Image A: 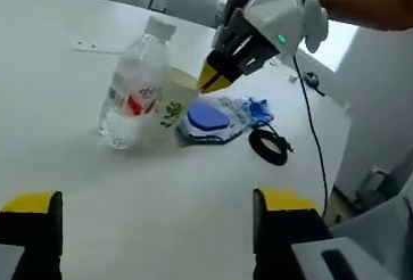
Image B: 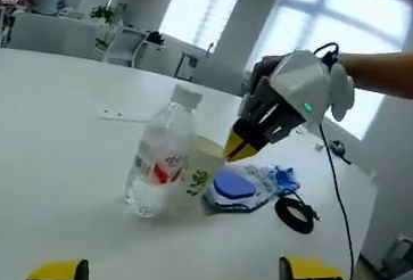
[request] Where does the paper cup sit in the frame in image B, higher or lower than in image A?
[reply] lower
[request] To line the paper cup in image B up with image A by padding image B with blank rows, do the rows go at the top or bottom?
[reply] bottom
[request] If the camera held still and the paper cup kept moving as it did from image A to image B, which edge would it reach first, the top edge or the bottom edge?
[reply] the bottom edge
